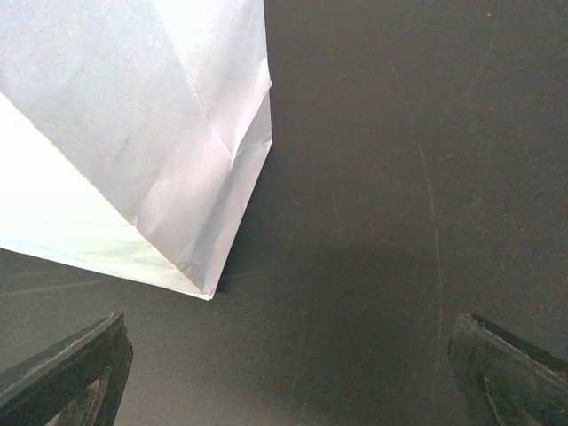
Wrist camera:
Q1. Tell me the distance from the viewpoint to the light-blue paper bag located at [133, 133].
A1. 9.9 centimetres from the camera.

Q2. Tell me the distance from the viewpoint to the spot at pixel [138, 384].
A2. 17.7 centimetres from the camera.

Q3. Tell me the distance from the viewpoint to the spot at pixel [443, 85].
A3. 24.0 centimetres from the camera.

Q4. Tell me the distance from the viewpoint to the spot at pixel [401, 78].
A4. 24.5 centimetres from the camera.

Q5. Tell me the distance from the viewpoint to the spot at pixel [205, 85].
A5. 13.0 centimetres from the camera.

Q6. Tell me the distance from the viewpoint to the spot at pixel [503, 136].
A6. 22.0 centimetres from the camera.

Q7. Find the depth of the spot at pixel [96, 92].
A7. Depth: 8.3 centimetres.

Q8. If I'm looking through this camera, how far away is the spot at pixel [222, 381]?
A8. Roughly 17.5 centimetres.

